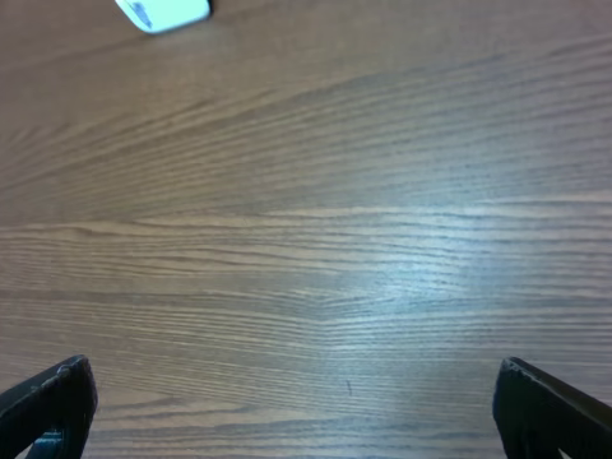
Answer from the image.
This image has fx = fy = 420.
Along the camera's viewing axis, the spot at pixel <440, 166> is 33.1cm out.
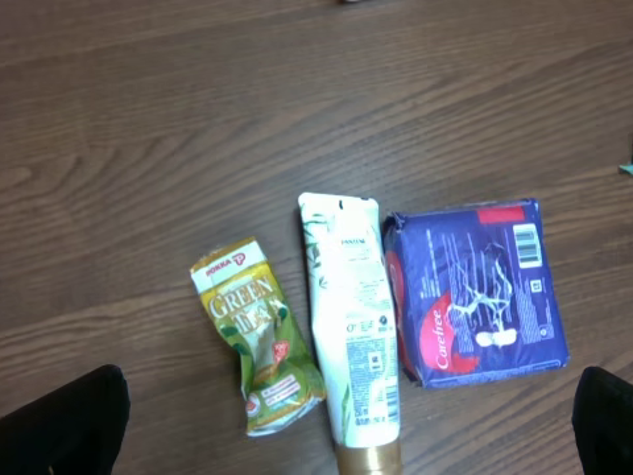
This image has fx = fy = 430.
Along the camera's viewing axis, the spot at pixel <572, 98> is 39.4cm out.
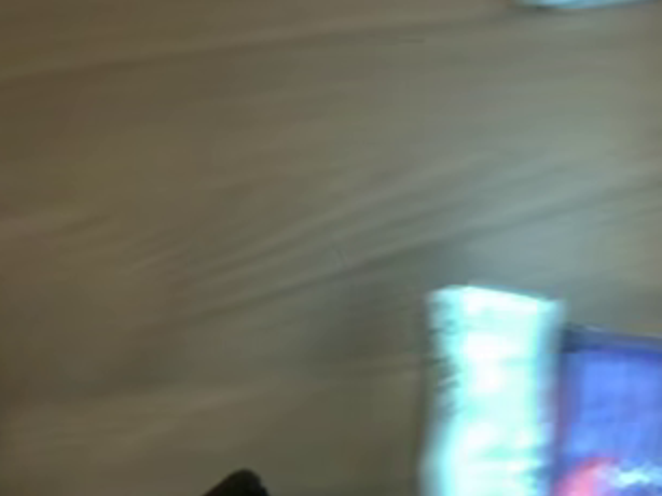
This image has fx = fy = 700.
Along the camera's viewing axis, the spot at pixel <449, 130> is 44.6cm out.
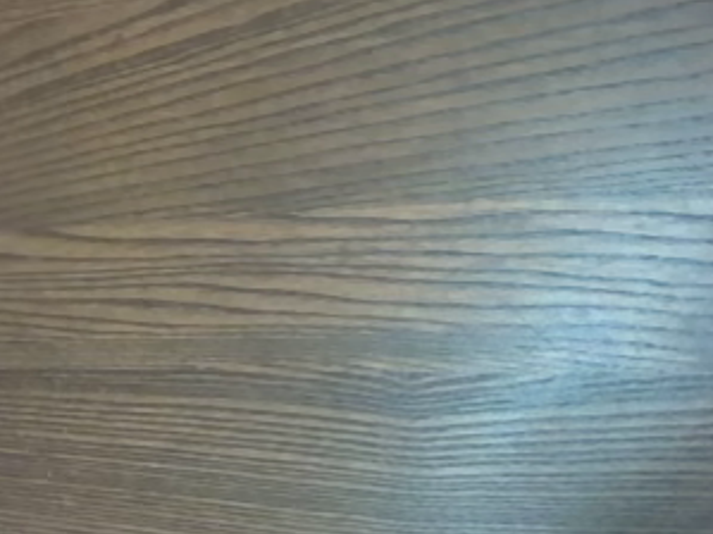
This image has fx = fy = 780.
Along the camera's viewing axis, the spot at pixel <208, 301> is 36.8cm out.
